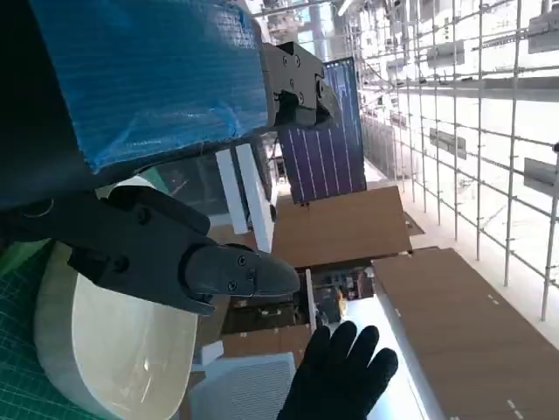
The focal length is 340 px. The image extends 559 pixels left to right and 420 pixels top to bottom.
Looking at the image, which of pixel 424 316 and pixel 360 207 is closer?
pixel 424 316

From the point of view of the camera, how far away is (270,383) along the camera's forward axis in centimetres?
101.0

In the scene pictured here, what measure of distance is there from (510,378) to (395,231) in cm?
170.8

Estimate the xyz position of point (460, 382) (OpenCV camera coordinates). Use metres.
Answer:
(1.087, 1.015, 2.020)

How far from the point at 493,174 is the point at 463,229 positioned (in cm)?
73.1

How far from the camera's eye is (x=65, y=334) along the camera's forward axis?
240 mm

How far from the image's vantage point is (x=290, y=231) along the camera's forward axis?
380.9 cm

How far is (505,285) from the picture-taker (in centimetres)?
295.7

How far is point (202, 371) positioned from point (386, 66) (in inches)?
183.77

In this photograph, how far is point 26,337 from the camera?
0.25 metres

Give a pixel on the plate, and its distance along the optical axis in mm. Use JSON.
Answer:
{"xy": [105, 349], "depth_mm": 334}

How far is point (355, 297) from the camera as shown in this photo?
3215 mm

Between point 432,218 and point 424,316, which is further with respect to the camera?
point 432,218

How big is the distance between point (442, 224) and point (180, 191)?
11.138 ft

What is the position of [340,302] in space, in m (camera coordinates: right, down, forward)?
(0.555, 0.806, 3.067)

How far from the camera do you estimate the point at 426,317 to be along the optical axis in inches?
98.35

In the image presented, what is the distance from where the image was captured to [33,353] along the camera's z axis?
25.5 cm

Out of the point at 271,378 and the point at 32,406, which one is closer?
the point at 32,406
